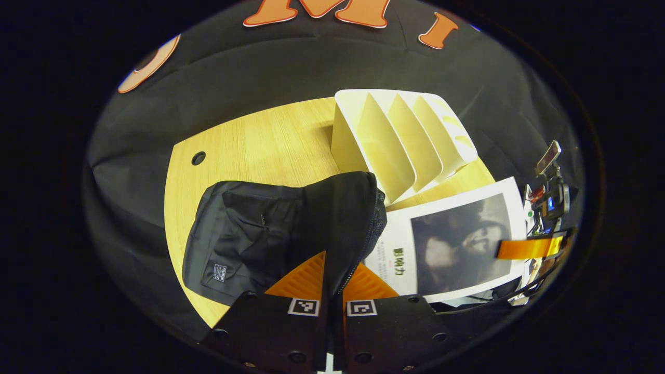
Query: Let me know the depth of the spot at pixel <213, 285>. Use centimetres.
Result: Around 22.9 cm
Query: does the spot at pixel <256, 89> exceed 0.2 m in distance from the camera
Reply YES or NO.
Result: YES
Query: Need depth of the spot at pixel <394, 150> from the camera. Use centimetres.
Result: Around 31.3 cm
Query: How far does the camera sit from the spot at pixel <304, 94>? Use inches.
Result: Around 20.3 in
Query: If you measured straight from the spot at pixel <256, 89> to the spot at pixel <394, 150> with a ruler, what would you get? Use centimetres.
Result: Around 47.4 cm
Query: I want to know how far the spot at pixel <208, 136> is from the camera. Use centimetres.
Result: Around 46.3 cm
